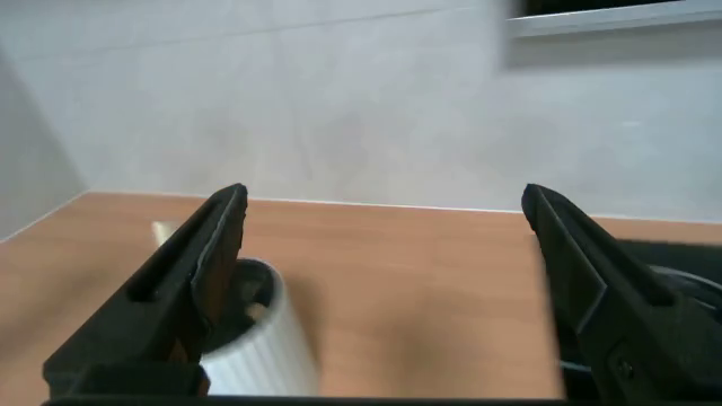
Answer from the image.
Of the two, the holder at pixel [265, 337] and the spot at [662, 37], the farther is the spot at [662, 37].
In this image, the depth of the spot at [500, 378] is roughly 47.4 centimetres.
Measured from the camera, the farther of the spot at [645, 217] and the spot at [267, 362] is the spot at [645, 217].
Weighing the spot at [271, 147] against the spot at [28, 191] for camera distance, the nearer is the spot at [271, 147].
The actual distance between the holder at pixel [265, 337] and the spot at [267, 362] is close to 3.0 centimetres.
The distance from the camera to the spot at [658, 17] comes out to 46.9 centimetres.
